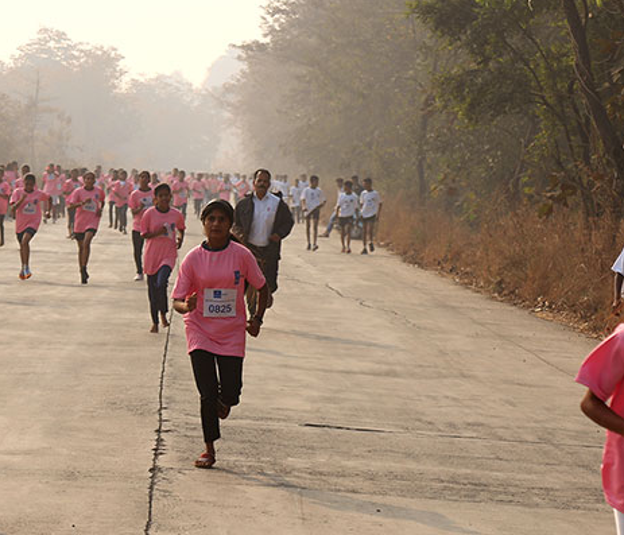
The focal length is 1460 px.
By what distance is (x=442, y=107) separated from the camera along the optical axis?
29.7 meters

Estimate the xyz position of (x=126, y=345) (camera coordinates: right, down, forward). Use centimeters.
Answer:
(-191, 80, 1488)

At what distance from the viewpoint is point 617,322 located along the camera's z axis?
58.2 ft

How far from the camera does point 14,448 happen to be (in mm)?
9341

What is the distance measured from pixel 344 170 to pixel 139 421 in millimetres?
49922

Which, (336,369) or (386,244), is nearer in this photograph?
(336,369)

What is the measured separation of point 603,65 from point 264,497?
18995 millimetres

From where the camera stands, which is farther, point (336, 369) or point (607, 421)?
point (336, 369)

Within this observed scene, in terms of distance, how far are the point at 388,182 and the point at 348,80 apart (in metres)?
8.37

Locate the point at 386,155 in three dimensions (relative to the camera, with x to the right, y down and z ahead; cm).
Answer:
(260, -394, 5150)

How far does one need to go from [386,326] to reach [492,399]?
5.45 meters

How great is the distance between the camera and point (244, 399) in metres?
11.9

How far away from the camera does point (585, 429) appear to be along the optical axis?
1143 centimetres

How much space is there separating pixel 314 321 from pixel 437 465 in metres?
8.82

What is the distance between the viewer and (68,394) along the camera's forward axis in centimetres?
1166

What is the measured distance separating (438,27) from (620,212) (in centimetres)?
676

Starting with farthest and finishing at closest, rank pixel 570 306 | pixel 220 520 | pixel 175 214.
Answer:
pixel 570 306 > pixel 175 214 > pixel 220 520

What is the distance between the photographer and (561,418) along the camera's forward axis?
38.9 ft

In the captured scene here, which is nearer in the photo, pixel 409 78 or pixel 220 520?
pixel 220 520

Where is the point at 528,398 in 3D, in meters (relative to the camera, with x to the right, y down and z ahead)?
(1.88, 1.14, 12.84)

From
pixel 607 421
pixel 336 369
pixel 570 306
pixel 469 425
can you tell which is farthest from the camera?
pixel 570 306

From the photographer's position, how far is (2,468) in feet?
28.6

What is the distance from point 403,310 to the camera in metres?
20.3
